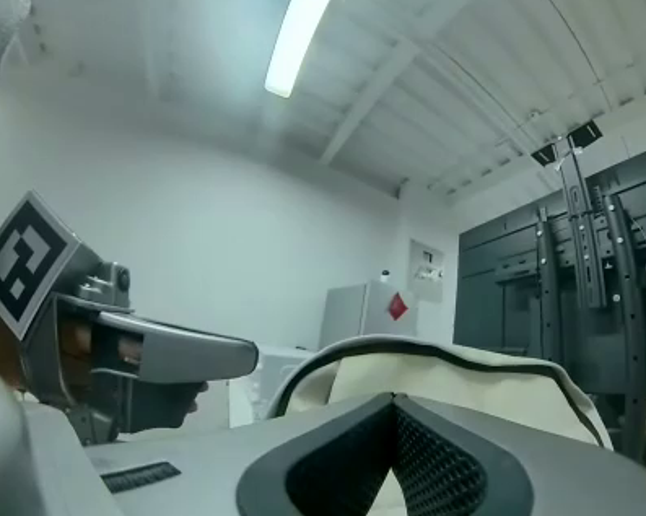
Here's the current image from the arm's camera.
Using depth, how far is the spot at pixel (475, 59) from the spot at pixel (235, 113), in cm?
214.4 cm.
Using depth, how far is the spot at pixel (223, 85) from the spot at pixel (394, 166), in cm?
187.5 cm.
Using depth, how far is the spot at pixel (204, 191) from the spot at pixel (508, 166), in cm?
284.0 cm.
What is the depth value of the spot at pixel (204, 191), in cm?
204.0 cm.
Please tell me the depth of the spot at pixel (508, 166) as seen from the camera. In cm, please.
193.8 cm.
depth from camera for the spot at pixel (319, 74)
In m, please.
1.761 m.
